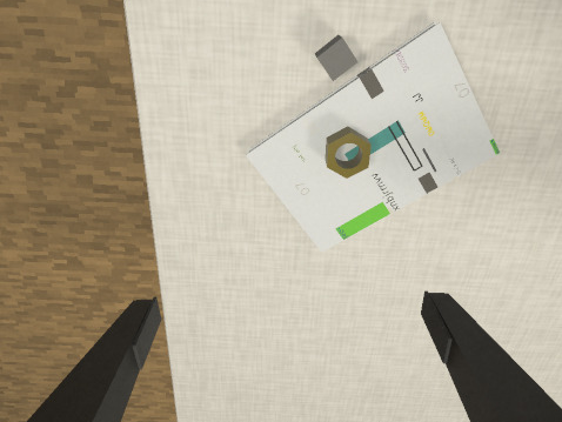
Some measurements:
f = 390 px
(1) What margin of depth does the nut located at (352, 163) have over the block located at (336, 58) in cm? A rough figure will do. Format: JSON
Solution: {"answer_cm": 5}
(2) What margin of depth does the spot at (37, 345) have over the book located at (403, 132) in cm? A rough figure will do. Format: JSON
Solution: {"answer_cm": 116}
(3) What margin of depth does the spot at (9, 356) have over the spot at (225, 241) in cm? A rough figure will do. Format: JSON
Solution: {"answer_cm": 111}
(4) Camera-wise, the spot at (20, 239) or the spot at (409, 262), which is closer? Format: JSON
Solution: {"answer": "spot at (409, 262)"}
